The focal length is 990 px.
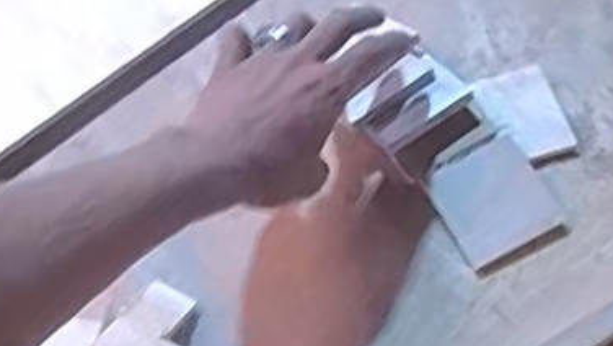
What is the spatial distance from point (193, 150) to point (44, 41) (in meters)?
0.27

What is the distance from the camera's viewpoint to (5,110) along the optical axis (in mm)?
713

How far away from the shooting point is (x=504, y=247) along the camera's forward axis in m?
0.65

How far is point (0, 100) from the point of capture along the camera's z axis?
717 mm

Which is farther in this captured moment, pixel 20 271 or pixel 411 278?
pixel 411 278

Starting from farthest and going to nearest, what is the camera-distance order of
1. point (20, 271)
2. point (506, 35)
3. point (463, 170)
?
1. point (506, 35)
2. point (463, 170)
3. point (20, 271)

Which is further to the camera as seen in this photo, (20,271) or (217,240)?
(217,240)

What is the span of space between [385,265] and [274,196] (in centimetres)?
10.8

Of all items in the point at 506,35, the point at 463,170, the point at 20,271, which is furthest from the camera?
the point at 506,35

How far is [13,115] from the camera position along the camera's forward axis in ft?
2.33

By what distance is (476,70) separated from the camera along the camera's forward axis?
71.4 centimetres

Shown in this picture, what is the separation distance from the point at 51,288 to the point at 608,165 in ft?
1.34

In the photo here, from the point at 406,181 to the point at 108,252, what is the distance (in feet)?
0.86

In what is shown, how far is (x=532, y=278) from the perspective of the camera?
647 mm

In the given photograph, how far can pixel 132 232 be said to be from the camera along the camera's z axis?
47.8cm

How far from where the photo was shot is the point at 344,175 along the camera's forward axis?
68.0 centimetres

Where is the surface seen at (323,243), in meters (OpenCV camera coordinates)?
(0.011, 0.047, 0.658)

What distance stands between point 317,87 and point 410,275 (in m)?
0.15

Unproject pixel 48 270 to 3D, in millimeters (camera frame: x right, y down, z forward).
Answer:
(-111, 42, 431)

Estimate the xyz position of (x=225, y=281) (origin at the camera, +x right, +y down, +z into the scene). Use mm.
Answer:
(-53, 71, 648)

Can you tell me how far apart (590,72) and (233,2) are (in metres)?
0.27

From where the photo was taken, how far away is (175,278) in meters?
0.64

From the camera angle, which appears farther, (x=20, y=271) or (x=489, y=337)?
(x=489, y=337)
